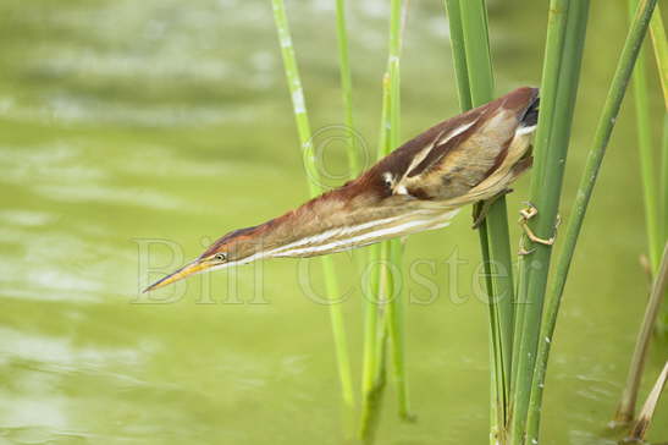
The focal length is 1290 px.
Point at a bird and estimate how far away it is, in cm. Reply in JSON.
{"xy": [393, 190], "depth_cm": 92.0}
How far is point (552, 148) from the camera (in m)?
0.882
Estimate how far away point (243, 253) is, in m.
0.948
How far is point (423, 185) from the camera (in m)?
0.914
